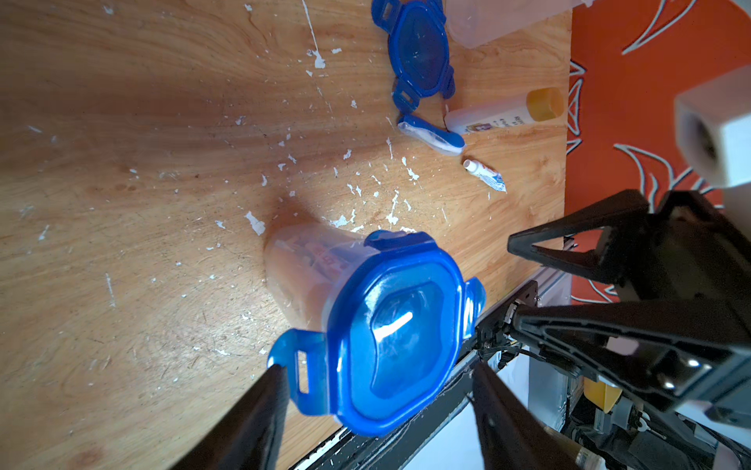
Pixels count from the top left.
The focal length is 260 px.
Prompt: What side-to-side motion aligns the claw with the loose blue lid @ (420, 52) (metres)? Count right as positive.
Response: +0.04

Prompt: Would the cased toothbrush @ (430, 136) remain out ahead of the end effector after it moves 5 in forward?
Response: Yep

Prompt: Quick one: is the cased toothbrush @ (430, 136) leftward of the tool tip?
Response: Nope

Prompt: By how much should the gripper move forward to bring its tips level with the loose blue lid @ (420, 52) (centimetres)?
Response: 27

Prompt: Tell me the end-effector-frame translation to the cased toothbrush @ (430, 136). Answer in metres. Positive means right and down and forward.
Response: +0.06, -0.04, +0.25

